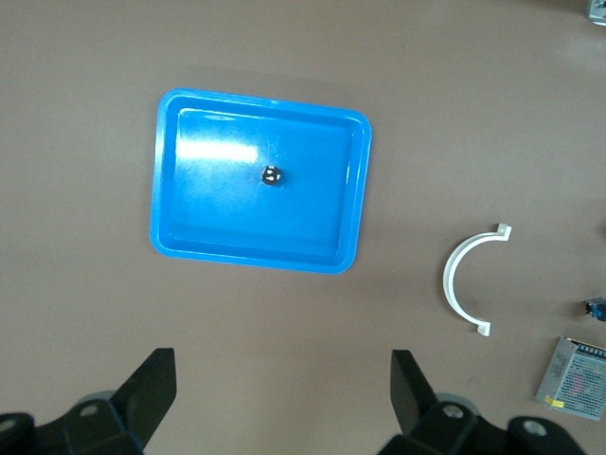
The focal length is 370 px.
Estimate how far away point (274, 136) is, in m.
0.60
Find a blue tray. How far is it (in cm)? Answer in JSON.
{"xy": [259, 179], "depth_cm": 60.9}
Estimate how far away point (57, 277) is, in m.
0.61
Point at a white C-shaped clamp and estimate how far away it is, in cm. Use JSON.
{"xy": [502, 236], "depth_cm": 61.9}
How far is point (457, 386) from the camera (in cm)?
67.8
